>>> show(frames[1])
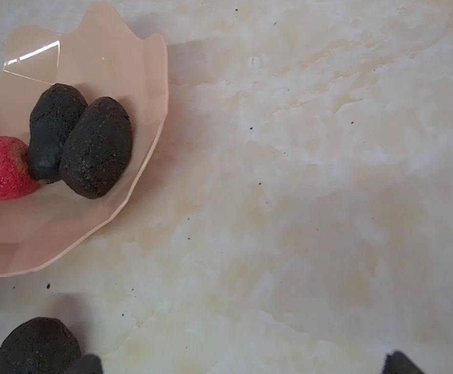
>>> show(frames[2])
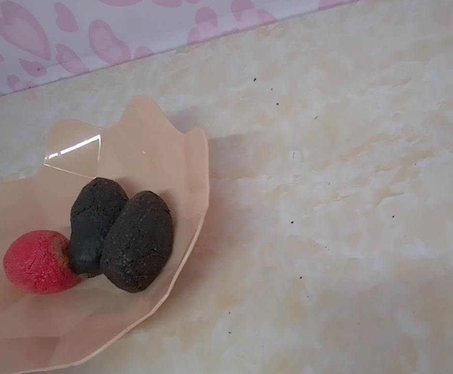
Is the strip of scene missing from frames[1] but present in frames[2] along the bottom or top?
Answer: top
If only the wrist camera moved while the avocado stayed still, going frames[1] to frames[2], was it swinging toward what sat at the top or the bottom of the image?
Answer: the top
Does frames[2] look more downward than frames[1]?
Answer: no
